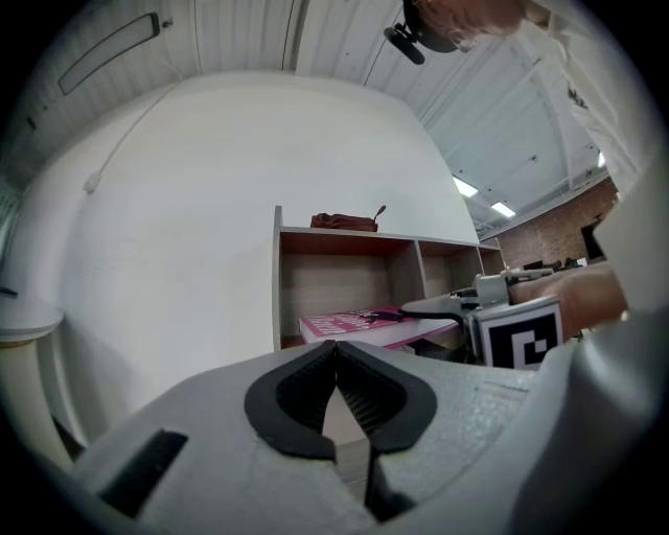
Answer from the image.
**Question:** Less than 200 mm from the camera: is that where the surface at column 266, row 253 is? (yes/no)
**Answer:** no

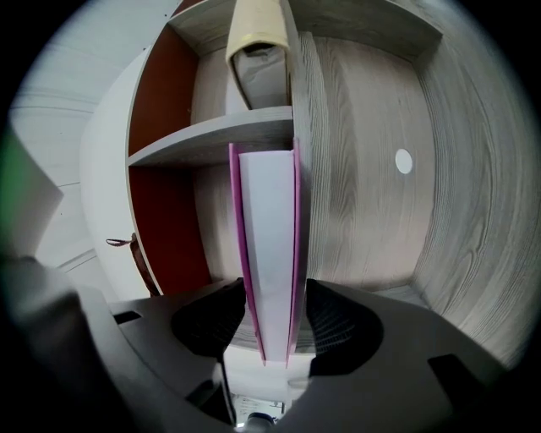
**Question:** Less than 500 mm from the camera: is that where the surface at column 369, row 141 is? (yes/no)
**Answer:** yes

